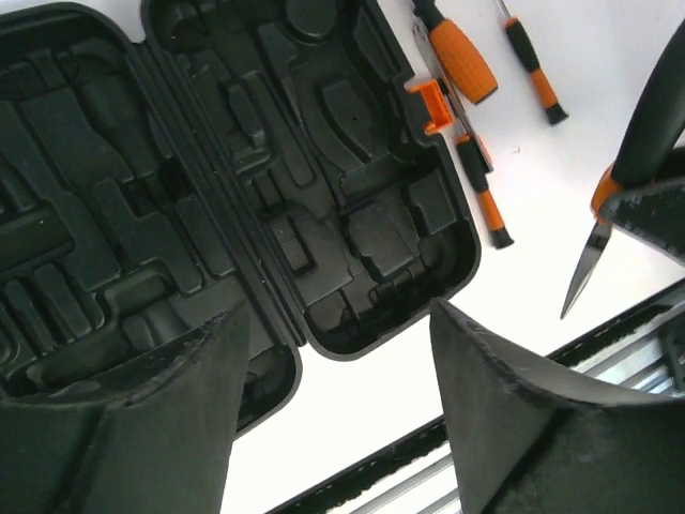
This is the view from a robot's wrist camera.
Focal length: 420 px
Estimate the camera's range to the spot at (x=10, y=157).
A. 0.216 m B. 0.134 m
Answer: A. 0.216 m
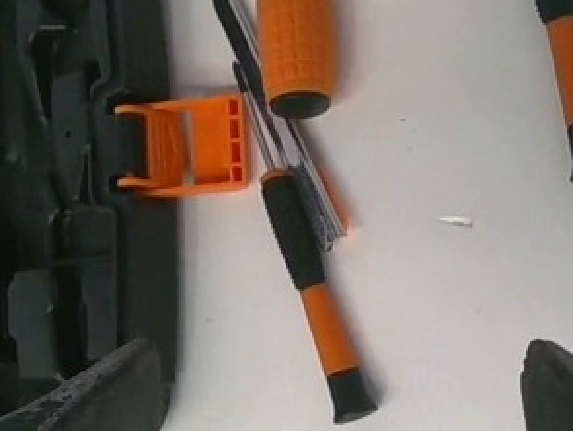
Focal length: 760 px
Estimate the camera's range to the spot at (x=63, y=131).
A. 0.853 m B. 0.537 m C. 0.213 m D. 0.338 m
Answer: D. 0.338 m
